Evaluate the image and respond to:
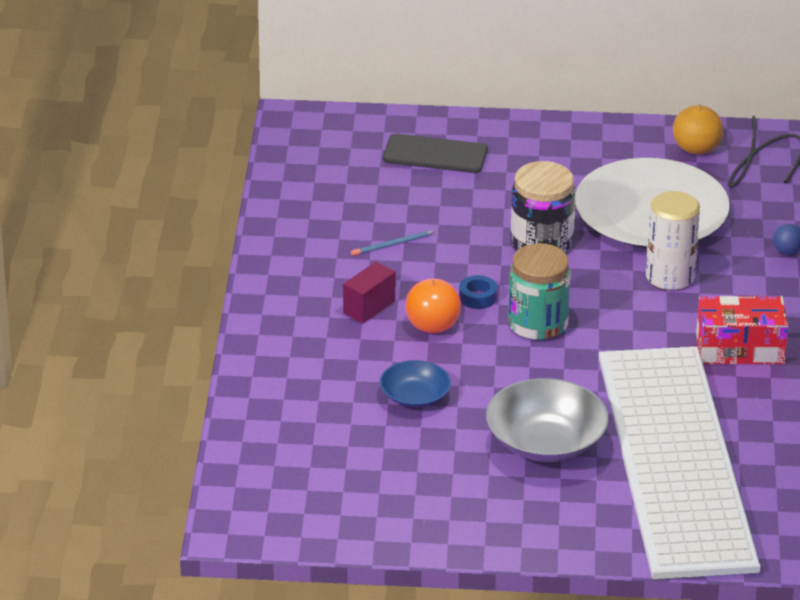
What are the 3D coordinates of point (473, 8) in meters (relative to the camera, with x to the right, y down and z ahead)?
(0.107, -0.426, 4.787)

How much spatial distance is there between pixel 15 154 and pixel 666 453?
2522 millimetres

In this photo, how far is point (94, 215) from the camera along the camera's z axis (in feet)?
20.210

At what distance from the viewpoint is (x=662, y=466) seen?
4069 mm

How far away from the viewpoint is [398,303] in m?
4.365

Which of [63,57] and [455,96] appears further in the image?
[63,57]

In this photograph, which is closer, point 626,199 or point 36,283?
point 626,199

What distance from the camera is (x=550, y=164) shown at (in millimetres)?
4435

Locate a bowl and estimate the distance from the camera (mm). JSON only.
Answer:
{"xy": [415, 383], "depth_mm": 4220}

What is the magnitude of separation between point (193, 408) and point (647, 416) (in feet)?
5.535

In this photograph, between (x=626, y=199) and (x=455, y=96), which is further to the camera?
(x=455, y=96)

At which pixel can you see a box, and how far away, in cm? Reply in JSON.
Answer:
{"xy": [742, 329], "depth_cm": 423.0}

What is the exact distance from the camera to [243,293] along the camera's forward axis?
4379 millimetres

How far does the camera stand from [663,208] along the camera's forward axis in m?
4.334

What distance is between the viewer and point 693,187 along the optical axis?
456.9 cm

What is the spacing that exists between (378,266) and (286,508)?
454mm

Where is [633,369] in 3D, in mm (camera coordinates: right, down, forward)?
(301, 90, 4228)

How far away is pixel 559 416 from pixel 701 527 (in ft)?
0.914

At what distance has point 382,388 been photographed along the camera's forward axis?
4.182 metres
